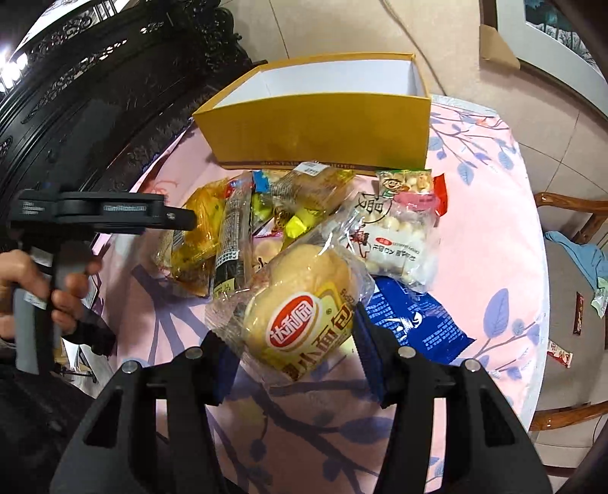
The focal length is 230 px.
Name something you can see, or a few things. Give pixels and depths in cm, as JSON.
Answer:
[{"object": "bread packet", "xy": [301, 303], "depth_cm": 9.7}, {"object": "yellow box", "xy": [323, 125], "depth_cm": 24.3}]

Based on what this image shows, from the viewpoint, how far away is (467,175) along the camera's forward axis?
253mm

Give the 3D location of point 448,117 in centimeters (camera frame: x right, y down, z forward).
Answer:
(28.3, -25.3, 33.4)

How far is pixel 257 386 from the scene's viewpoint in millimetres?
189

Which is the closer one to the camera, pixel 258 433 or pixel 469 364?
pixel 469 364

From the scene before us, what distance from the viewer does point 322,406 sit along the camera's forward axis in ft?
0.552

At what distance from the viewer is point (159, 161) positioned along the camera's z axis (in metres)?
0.464

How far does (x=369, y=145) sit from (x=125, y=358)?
422 millimetres

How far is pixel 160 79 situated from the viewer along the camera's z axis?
36.6 centimetres

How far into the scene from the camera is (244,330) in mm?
91

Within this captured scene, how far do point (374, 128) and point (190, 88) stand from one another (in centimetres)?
52.0

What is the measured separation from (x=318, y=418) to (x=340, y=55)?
0.526 meters

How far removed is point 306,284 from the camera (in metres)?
0.101

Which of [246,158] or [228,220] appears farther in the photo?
[246,158]

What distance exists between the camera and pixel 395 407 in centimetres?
15.2

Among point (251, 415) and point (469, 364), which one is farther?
point (251, 415)

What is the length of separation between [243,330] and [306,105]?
237 millimetres

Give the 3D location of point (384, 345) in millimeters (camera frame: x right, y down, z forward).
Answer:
(32, 37, 81)
